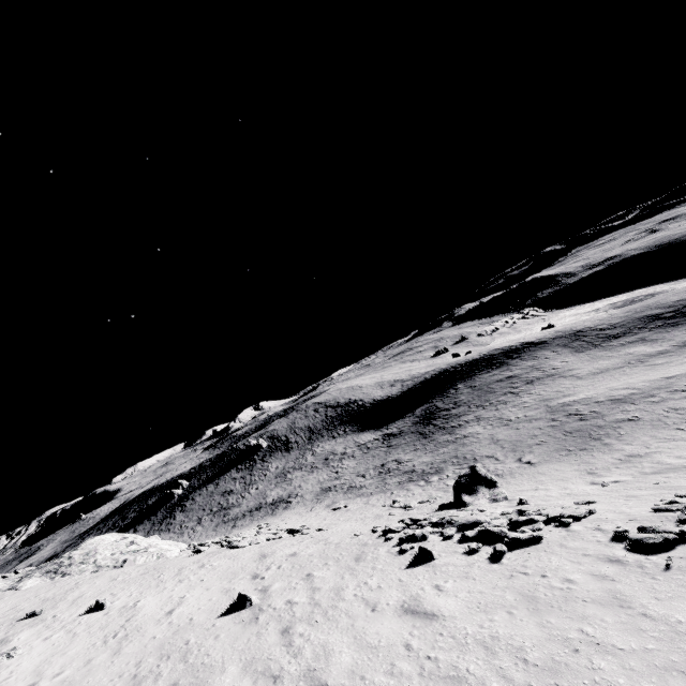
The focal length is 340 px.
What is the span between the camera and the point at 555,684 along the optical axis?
20.4 ft

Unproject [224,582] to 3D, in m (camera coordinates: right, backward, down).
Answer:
(-5.23, -15.16, 10.59)

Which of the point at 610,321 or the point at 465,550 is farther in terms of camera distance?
the point at 610,321

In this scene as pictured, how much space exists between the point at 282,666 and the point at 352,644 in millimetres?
1769

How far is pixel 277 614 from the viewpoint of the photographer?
434 inches

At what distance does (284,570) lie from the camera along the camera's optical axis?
15.0 metres

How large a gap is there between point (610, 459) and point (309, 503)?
1495 inches

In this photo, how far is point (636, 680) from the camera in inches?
233

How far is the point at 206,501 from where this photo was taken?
75312mm

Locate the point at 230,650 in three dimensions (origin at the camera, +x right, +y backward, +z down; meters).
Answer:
(-3.14, -9.60, 8.60)

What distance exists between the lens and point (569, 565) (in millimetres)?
9914

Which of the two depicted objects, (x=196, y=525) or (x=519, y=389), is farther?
(x=196, y=525)

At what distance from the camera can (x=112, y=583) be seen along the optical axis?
18.3 meters

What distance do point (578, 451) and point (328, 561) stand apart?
2093cm

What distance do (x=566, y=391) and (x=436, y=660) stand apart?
4110 centimetres

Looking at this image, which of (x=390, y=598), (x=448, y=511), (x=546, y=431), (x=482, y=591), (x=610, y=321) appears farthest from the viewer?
(x=610, y=321)

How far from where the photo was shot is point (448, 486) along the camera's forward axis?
2966cm

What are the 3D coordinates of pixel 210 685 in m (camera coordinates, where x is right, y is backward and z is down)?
(-3.23, -8.37, 8.35)

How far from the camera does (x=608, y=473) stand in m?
20.8

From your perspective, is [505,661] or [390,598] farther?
[390,598]

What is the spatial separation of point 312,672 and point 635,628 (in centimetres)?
697

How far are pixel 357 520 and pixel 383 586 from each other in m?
16.2

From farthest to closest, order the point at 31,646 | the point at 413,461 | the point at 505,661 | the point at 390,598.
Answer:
the point at 413,461 > the point at 31,646 > the point at 390,598 > the point at 505,661
